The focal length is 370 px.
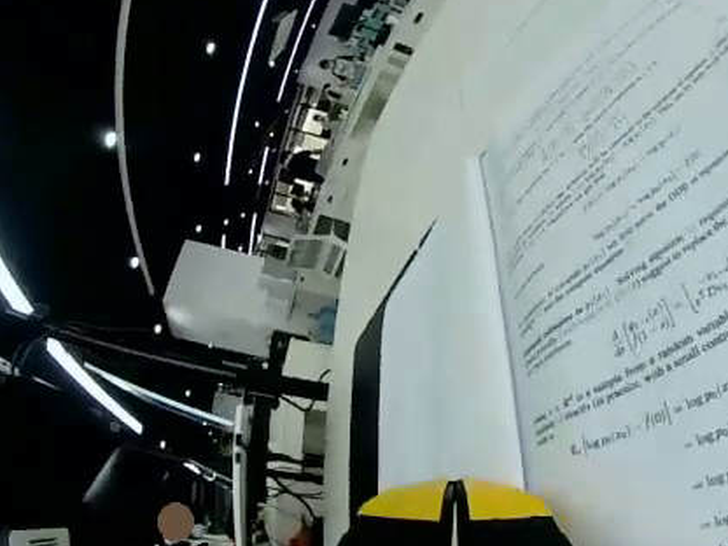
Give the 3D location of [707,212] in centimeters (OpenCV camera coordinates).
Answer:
(8.0, -1.8, 5.9)

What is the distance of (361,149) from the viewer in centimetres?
254.4

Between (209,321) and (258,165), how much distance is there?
2552 millimetres

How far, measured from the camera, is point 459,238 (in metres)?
0.21

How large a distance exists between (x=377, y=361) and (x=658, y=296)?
0.29 meters

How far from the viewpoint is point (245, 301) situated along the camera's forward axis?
171.93 inches

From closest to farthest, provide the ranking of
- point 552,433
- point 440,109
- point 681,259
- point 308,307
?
point 681,259 < point 552,433 < point 440,109 < point 308,307

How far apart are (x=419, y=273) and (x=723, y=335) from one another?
8.89 inches

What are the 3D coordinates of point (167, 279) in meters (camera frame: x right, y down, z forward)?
(-2.720, -0.003, 4.553)

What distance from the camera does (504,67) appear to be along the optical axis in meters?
0.24

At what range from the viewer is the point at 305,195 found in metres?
4.98

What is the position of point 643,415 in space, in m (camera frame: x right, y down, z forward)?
(0.066, 0.033, 0.065)

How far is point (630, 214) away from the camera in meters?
0.09

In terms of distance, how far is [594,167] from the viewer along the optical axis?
0.11 m

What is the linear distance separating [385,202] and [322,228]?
2815 millimetres

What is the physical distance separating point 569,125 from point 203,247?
517.1 centimetres

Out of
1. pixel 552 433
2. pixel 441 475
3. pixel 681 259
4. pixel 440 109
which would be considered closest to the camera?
pixel 681 259

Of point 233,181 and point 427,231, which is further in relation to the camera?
point 233,181

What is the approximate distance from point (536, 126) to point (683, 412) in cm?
13.9

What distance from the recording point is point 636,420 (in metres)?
0.07

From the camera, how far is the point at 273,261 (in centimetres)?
383.8

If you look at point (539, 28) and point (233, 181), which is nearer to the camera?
point (539, 28)

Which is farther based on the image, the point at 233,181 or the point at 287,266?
the point at 233,181
